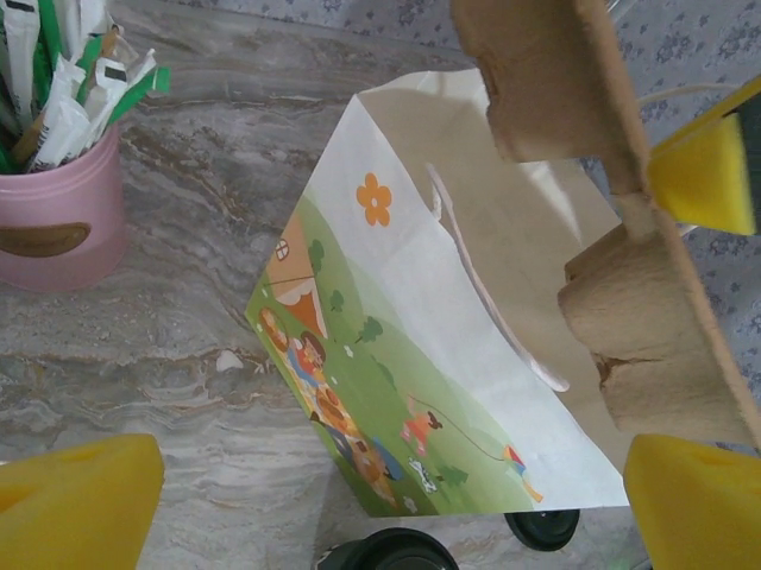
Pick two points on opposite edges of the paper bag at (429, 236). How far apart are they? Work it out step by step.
Actual size ≈ 25.6 cm
Opposite edges: (421, 74), (445, 513)
Apparent size = √((445 − 421)² + (513 − 74)²) = 440 px
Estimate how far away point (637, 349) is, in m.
0.145
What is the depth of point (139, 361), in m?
0.370
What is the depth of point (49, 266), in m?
0.326
